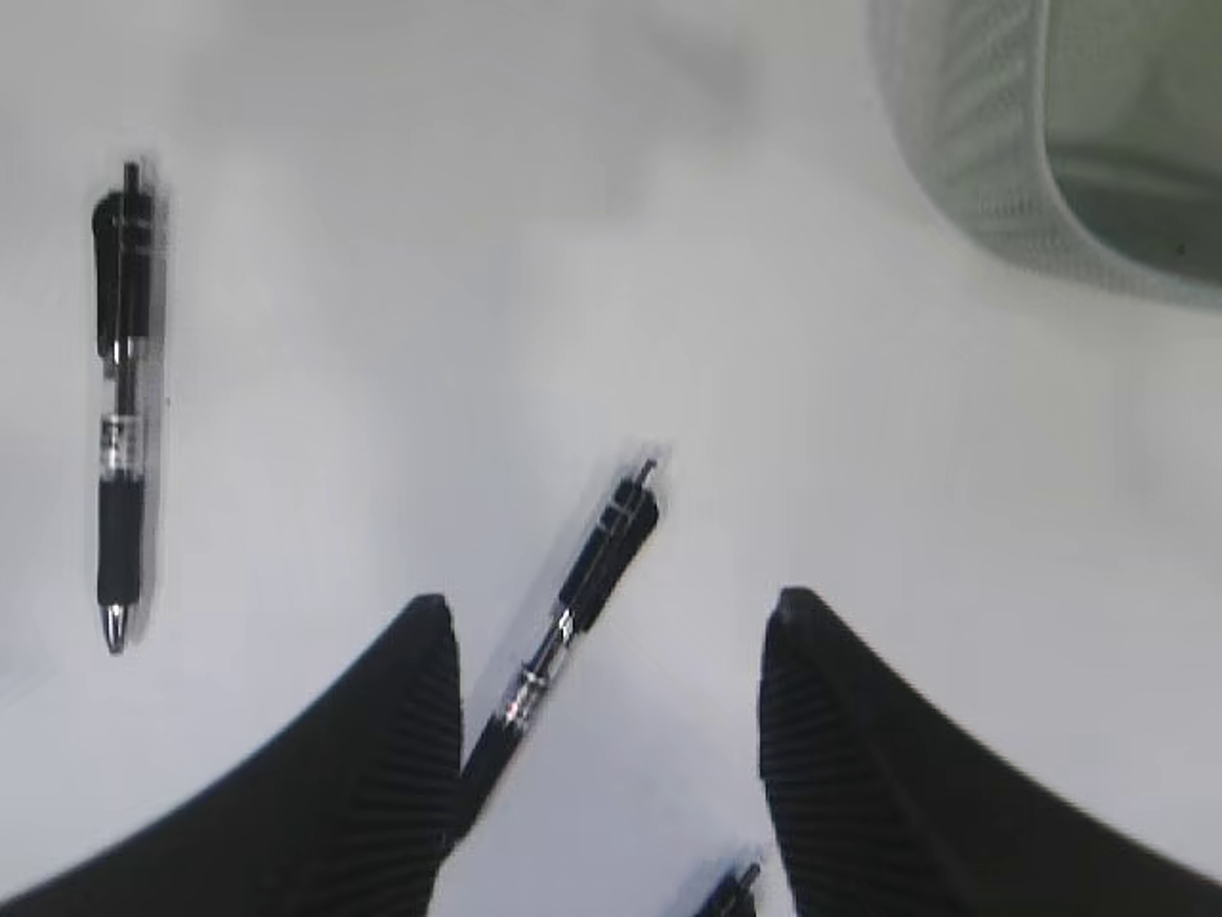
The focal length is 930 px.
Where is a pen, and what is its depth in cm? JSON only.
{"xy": [631, 514], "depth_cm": 28.2}
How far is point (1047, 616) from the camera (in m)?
0.293
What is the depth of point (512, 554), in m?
0.288
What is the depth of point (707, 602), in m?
0.291
